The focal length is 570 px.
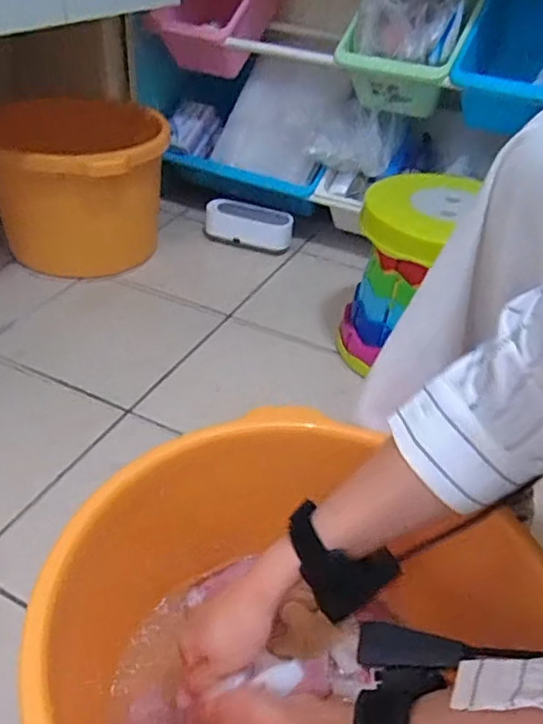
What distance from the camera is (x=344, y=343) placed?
3.112ft

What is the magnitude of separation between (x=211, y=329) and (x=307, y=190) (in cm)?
40.7

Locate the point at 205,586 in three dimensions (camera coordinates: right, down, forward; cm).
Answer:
(-6.6, 22.5, 54.7)

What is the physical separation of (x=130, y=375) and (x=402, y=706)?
0.687m

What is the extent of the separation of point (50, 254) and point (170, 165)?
1.257 ft

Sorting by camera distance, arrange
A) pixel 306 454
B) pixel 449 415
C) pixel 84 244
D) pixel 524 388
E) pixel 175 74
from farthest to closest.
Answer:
pixel 175 74 → pixel 84 244 → pixel 306 454 → pixel 449 415 → pixel 524 388

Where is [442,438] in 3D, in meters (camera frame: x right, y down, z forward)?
(0.109, 0.051, 0.372)

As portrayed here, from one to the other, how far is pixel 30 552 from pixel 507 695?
519mm

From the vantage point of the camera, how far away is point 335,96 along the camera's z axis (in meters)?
1.253

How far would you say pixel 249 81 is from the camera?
126.5cm

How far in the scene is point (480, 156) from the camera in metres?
1.191

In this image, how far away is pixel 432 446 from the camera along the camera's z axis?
0.374 meters

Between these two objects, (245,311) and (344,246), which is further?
(344,246)

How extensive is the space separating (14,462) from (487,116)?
3.444ft

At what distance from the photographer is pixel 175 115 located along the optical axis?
51.44 inches

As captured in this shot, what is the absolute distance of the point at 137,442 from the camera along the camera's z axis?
770 millimetres

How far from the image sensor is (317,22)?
134.6 centimetres

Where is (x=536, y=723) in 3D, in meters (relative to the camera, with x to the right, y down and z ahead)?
(0.129, 0.176, 0.269)

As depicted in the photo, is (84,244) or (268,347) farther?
(84,244)

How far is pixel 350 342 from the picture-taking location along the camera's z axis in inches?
36.89

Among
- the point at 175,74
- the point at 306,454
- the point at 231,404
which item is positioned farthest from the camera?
the point at 175,74

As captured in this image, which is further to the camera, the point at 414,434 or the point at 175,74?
the point at 175,74

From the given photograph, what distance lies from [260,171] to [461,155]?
40.3cm
